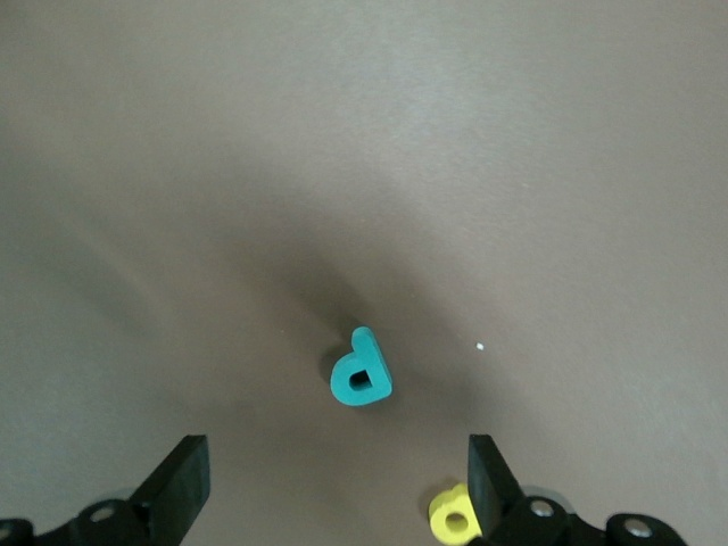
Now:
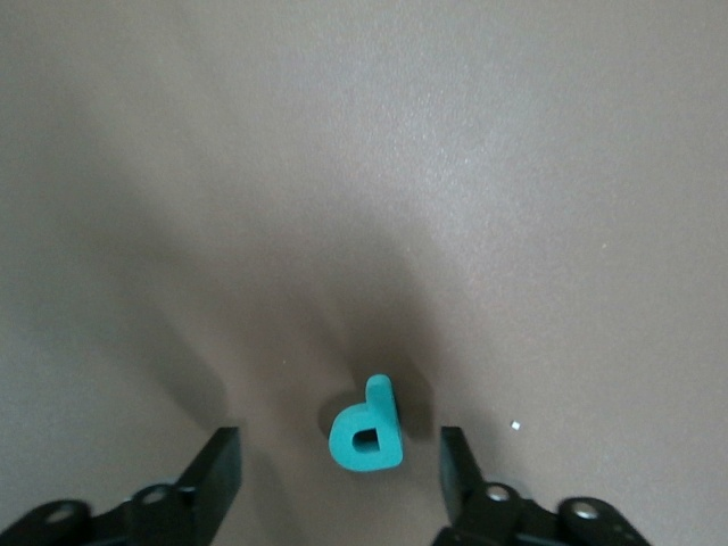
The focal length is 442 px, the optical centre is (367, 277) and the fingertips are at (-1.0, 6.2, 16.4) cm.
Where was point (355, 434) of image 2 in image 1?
[350, 377]
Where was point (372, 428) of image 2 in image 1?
[363, 370]
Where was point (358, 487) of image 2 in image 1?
[362, 417]
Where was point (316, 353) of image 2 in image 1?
[307, 318]
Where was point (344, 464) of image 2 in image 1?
[346, 402]
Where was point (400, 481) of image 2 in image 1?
[396, 408]
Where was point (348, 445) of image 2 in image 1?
[346, 386]
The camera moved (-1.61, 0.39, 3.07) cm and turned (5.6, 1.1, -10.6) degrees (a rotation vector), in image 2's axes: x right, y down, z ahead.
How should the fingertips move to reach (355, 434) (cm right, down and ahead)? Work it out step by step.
Match in image 1: (350, 377)
Lens distortion: small
Without the rotation = (350, 377) rotated by (-5.6, -1.1, 10.6) degrees = (318, 418)
Shift in x = 318 - 355 = -37 px
Pixels from centre = 318 - 367 = -49 px
Depth = (focal length * move right - pixels from centre * move ahead) / shift = (442 * (-1.61) - (-49) * 3.07) / (-37) = (-711.62 - (-150.43)) / (-37) = -561.19 / (-37) = 15.2 cm
Right of the camera = (x - centre x) * depth / focal length = (355 - 367) * 15.2 / 442 = -0.4 cm
Down from the camera = (y - centre y) * depth / focal length = (434 - 277) * 15.2 / 442 = 5.4 cm
From the fingertips = (right, down, depth) - fingertips = (-0.4, 5.4, 15.2) - (-1.0, 6.2, 16.4) = (0.6, -0.8, -1.2) cm
Would the fingertips close on that exact spot? yes
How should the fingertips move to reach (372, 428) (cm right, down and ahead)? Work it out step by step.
Match in image 1: (363, 370)
Lens distortion: small
Without the rotation = (363, 370) rotated by (-5.6, -1.1, 10.6) degrees = (333, 413)
Shift in x = 333 - 372 = -39 px
Pixels from centre = 333 - 367 = -34 px
Depth = (focal length * move right - pixels from centre * move ahead) / shift = (442 * (-1.61) - (-34) * 3.07) / (-39) = (-711.62 - (-104.38)) / (-39) = -607.24 / (-39) = 15.6 cm
Right of the camera = (x - centre x) * depth / focal length = (372 - 367) * 15.6 / 442 = 0.2 cm
Down from the camera = (y - centre y) * depth / focal length = (428 - 277) * 15.6 / 442 = 5.3 cm
From the fingertips = (right, down, depth) - fingertips = (0.2, 5.3, 15.6) - (-1.0, 6.2, 16.4) = (1.2, -0.9, -0.8) cm
Would the fingertips close on that exact spot? yes
